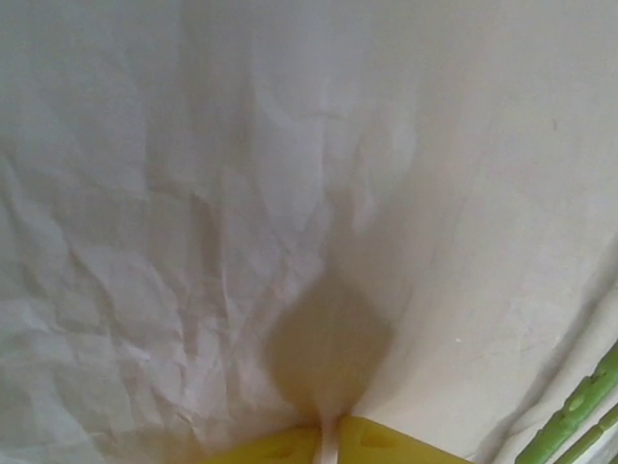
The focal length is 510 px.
If the gripper has to get away from the paper at (285, 207), which way should it move vertically in the image, down or up?
down
Would moving right or moving left take the gripper away from the flowers at (616, 361)?
left
I need the paper at (285, 207) at the flowers at (616, 361). Do I move it left or right in the picture?
right
Is the flowers at (616, 361) positioned nearer to the camera than the paper at (285, 207), or farther away from it? Answer with closer or farther.
farther
On screen, relative to the paper at (285, 207), is the flowers at (616, 361) up or down?
down
